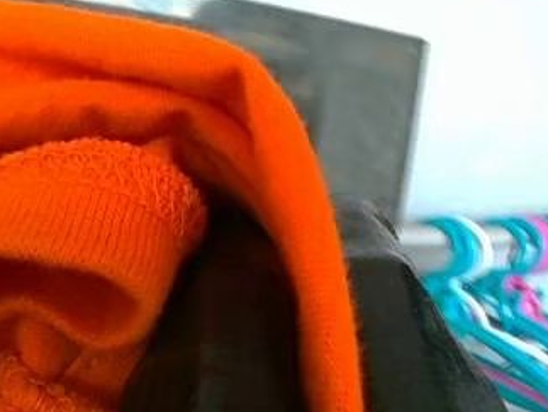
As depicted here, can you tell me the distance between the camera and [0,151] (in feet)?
0.229

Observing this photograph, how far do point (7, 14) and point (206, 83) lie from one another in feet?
0.076

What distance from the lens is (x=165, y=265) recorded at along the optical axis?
62mm

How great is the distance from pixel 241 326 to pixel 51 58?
0.036 metres

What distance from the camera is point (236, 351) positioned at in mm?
57

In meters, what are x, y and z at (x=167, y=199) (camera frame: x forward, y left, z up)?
(0.064, 0.010, 0.001)

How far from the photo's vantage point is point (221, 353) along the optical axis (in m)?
0.056

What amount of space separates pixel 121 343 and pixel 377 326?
24 mm

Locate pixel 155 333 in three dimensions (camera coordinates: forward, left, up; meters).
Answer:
(0.061, 0.011, -0.011)

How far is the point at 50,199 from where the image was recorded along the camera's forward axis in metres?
0.062

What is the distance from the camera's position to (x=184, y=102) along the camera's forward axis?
6.9cm

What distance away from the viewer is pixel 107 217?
6.1 centimetres

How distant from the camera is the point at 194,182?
0.230 feet

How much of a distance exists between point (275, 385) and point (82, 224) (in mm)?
22

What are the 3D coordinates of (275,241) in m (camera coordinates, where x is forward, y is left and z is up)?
(0.064, 0.000, -0.003)

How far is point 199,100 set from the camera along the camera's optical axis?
0.227 feet

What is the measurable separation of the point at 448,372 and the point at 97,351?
0.037 metres

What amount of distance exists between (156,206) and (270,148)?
1.2 cm
